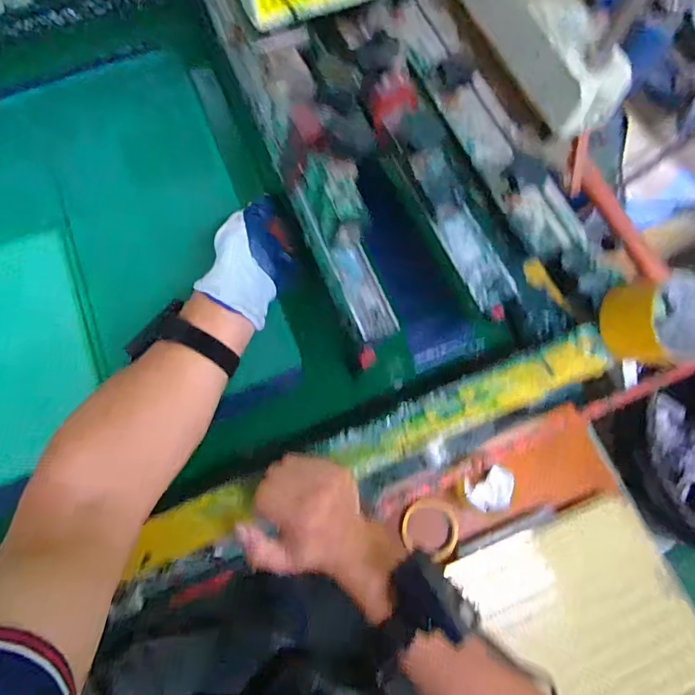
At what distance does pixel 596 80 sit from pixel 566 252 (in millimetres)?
177

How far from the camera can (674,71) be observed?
82.6 cm

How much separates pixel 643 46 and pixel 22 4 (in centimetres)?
101.9

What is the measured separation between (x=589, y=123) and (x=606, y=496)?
585 mm

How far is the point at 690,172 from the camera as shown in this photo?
1007 mm

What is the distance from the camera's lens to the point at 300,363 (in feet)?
1.71

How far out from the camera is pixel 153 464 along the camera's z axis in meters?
0.37

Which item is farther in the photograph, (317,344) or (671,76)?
(671,76)

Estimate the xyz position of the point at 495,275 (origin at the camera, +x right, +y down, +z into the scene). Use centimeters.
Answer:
(13.7, -6.7, 43.2)

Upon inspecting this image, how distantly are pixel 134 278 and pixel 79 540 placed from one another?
358 mm

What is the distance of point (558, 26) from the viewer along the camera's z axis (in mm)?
492

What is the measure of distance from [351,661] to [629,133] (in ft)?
3.58

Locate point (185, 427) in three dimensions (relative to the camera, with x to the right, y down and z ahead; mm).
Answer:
(-138, 68, 390)

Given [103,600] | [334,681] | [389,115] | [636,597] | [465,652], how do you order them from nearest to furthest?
[103,600]
[465,652]
[389,115]
[334,681]
[636,597]

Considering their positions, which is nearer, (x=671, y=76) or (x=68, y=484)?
(x=68, y=484)

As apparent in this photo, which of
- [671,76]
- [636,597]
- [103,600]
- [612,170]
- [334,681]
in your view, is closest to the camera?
[103,600]

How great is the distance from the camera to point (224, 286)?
16.81 inches

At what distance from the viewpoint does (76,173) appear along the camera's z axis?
58.2cm

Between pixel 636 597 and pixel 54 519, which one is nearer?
pixel 54 519

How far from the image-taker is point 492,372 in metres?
0.46

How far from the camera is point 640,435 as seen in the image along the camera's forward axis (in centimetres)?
93.7

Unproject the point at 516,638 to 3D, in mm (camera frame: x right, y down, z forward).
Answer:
(264, 454, 716)

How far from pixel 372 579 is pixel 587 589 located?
1.685 ft
